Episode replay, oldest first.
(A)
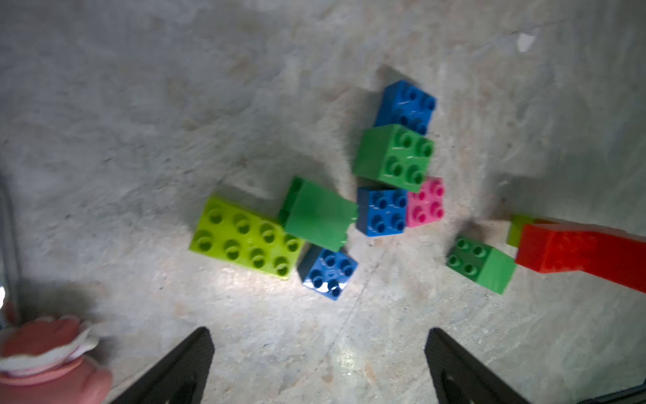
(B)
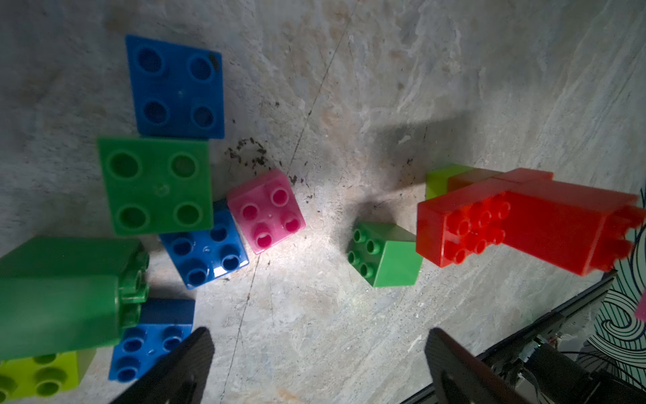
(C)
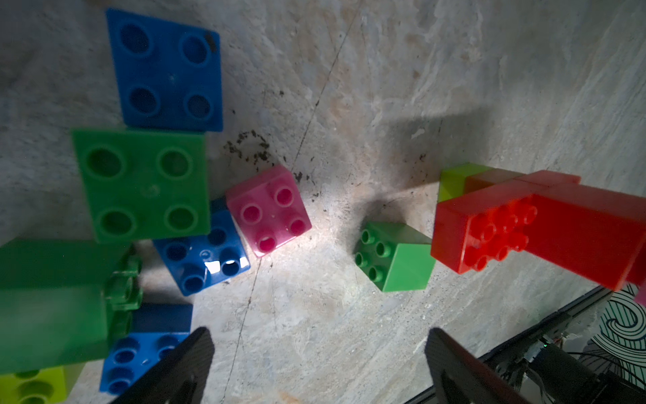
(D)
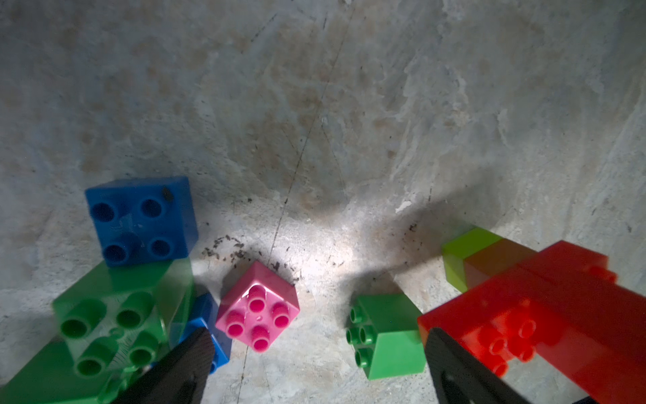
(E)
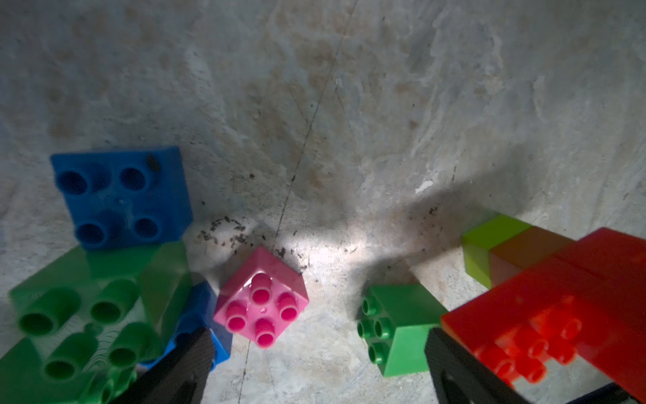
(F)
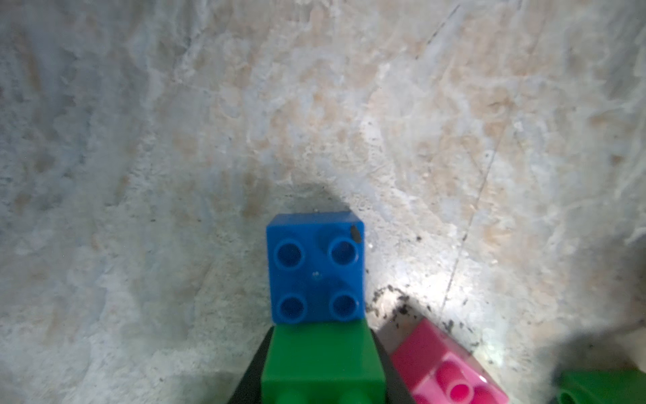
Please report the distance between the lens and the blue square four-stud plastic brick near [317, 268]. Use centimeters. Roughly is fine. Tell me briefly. Roughly 8cm from the viewpoint.
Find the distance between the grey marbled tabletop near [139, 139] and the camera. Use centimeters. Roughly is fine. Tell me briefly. About 9cm from the camera.
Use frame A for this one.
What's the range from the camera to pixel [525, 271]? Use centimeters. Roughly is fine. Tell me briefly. Roughly 26cm from the viewpoint.
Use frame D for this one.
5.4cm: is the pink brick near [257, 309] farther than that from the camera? yes
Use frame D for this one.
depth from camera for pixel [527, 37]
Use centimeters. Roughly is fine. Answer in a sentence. I'd say 14cm.
